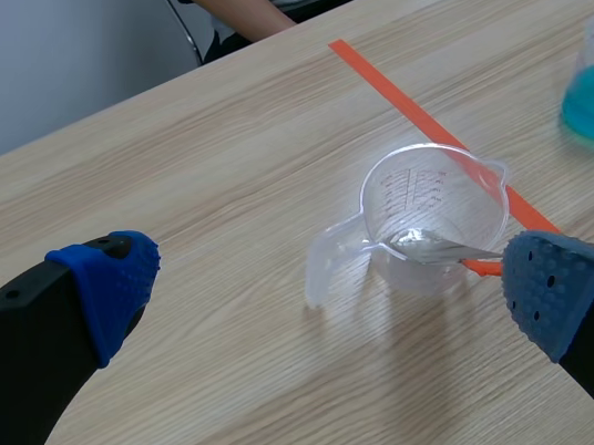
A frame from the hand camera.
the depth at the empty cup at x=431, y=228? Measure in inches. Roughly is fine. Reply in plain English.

Its depth is about 14 inches.

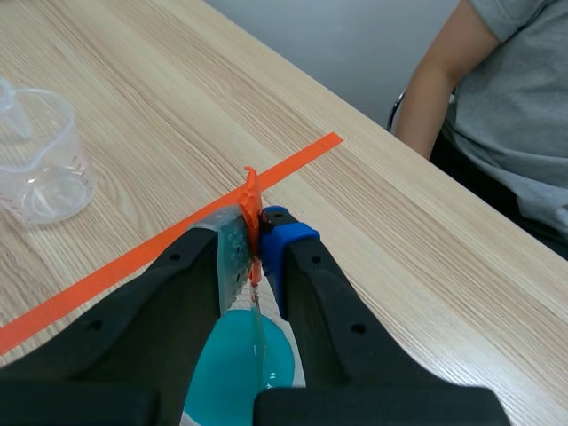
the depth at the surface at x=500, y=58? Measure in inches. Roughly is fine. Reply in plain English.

Its depth is about 23 inches.

